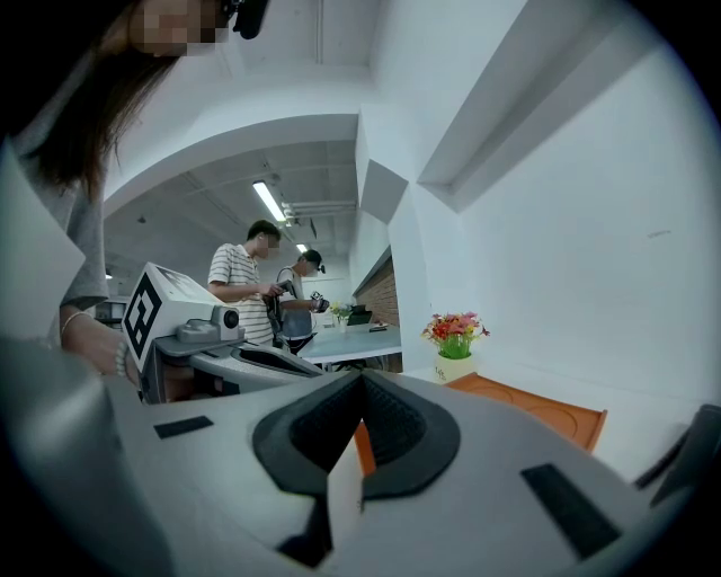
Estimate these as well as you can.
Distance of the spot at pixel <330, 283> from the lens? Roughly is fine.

~205 in

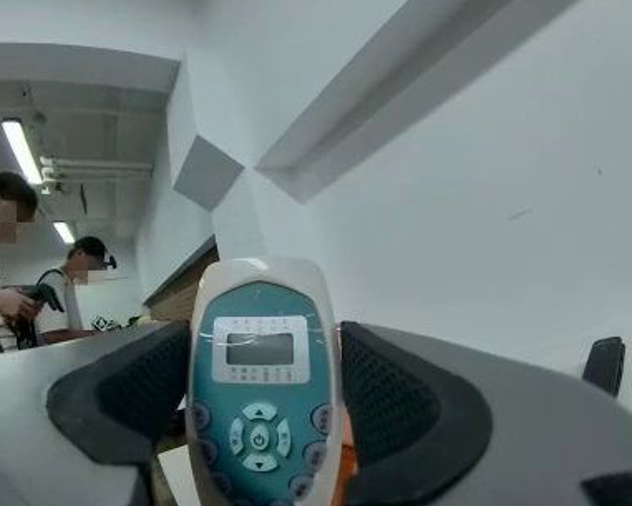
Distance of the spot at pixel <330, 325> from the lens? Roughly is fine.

~4 in

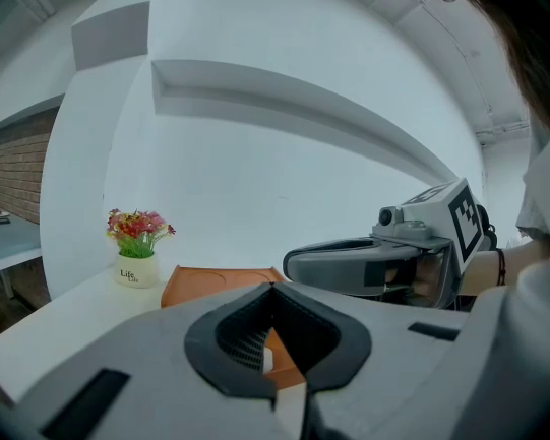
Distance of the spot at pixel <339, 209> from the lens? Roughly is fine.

~28 in

